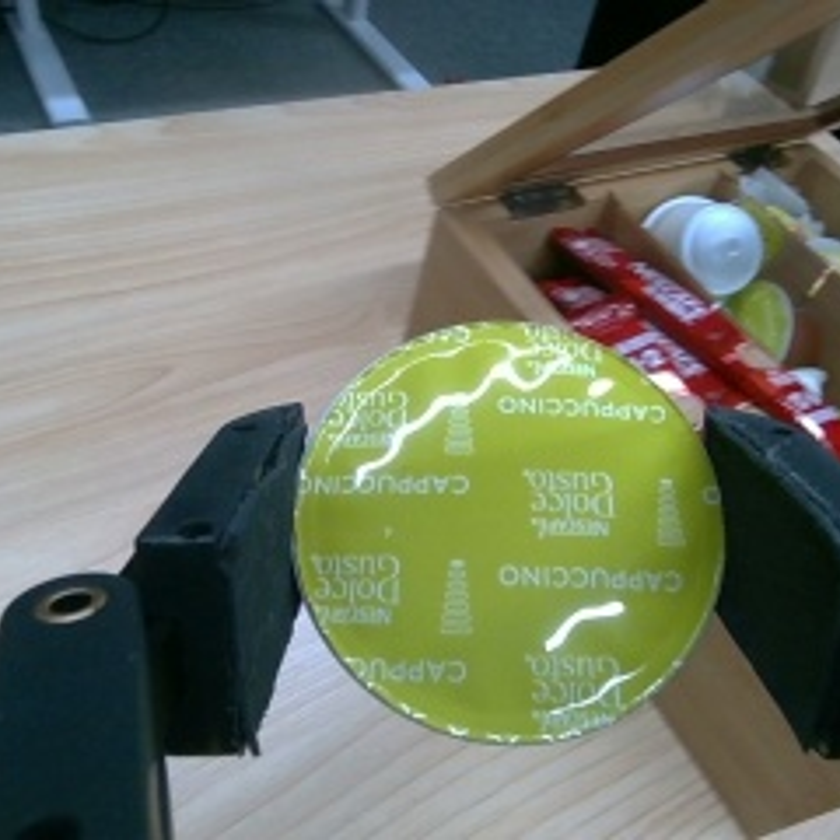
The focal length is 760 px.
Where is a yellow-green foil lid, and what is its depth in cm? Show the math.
Location: (512, 540)
Edges: (299, 532), (722, 532)
Span in the image = 722 - 299 = 423 px
True span ~ 4.6 cm
Distance = focal length * true span / span in the image = 760 * 4.6 / 423 = 8.3 cm
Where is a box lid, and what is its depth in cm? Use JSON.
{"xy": [691, 61], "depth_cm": 18.4}
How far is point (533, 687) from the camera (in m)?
0.076
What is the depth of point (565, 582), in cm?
7.9
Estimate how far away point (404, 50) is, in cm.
187.3
